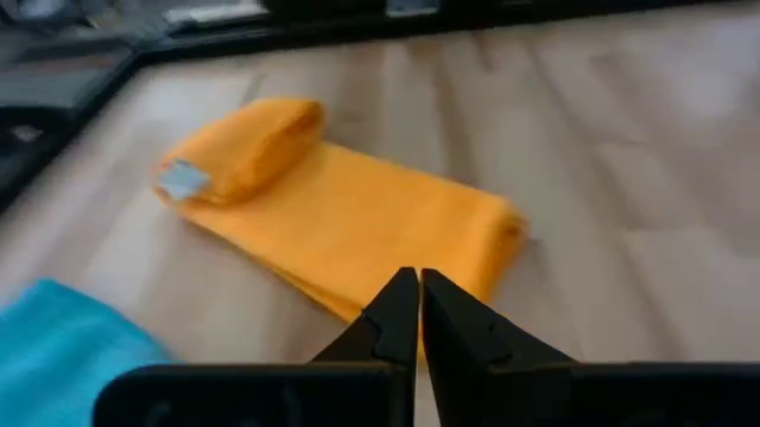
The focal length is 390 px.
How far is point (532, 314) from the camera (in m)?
0.183
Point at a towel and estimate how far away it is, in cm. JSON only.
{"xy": [73, 344], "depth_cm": 18.9}
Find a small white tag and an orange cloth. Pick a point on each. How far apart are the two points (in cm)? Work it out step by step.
Small white tag: at (183, 179), depth ≈ 23.7 cm
Orange cloth: at (334, 214), depth ≈ 23.1 cm
Offset across the image ≈ 9.7 cm
Depth offset = 23.7 − 23.1 = 0.6 cm
Total distance = √(offset across the image² + depth offset²) = √(9.7² + 0.6²) = 9.7 cm
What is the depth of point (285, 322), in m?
0.198
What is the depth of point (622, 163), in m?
0.244
